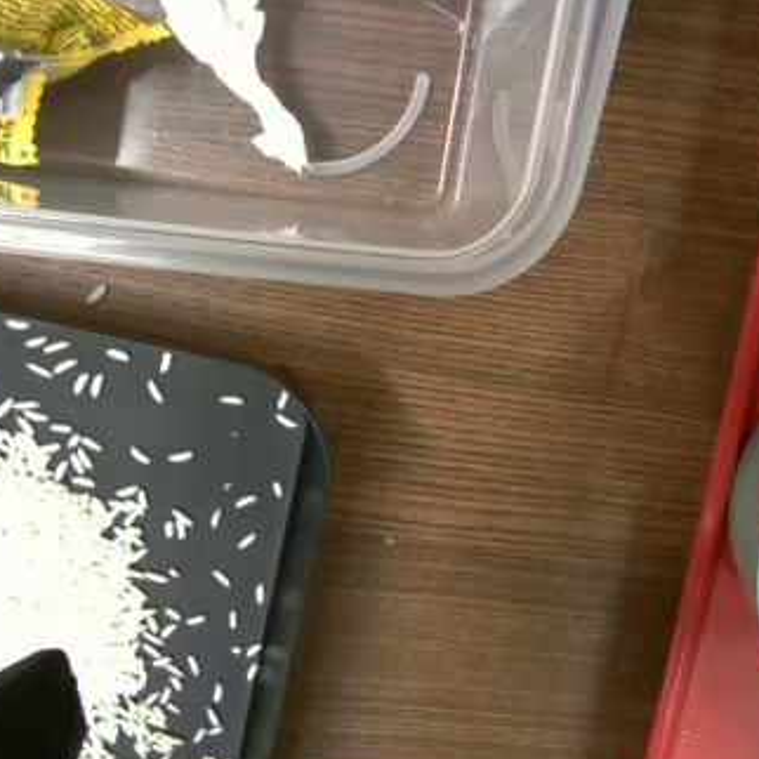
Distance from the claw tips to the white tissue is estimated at 162mm.
